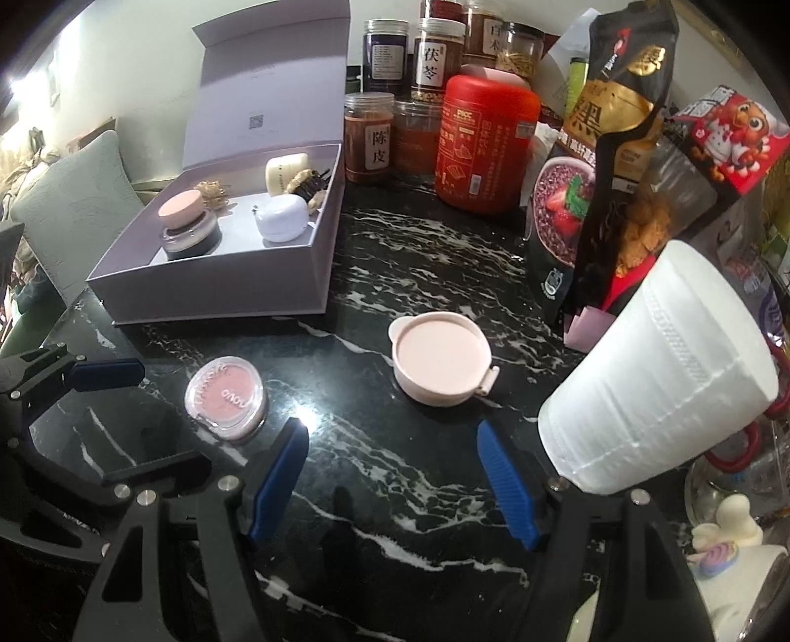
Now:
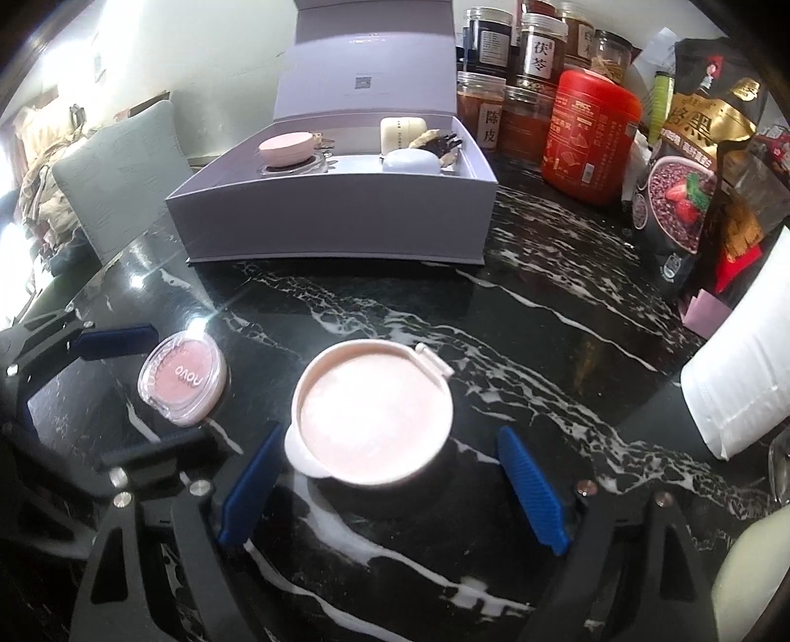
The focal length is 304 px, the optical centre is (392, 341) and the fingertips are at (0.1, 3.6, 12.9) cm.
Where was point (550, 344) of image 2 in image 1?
[366, 392]
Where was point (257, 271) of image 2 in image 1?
[157, 334]
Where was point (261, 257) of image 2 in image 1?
[160, 320]
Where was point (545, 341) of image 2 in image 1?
[362, 389]
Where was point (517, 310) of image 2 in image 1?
[344, 359]
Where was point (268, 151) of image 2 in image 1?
[165, 217]
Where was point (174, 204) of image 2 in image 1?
[93, 284]
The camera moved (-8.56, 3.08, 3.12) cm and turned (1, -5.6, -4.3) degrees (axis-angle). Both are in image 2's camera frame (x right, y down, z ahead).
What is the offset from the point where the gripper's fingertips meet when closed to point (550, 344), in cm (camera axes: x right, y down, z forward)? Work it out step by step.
Same point in image 1: (366, 392)
Lens distortion: too large to triangulate
Depth ≈ 14.9 cm
Right of the camera ≈ 8.5 cm
Down from the camera ≈ 0.2 cm
From the fingertips = (right, down, depth) - fingertips = (8.5, 0.2, 14.9) - (0.1, 3.6, 12.9) = (8.4, -3.4, 2.0) cm
Would closing now pinch that exact spot? no
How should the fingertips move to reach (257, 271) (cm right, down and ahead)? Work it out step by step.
Same point in image 1: (157, 334)
Lens distortion: too large to triangulate
Depth ≈ 18.6 cm
Right of the camera ≈ -9.1 cm
Down from the camera ≈ -4.7 cm
From the fingertips = (right, down, depth) - fingertips = (-9.1, -4.7, 18.6) - (0.1, 3.6, 12.9) = (-9.2, -8.3, 5.7) cm
Would closing now pinch that exact spot? no
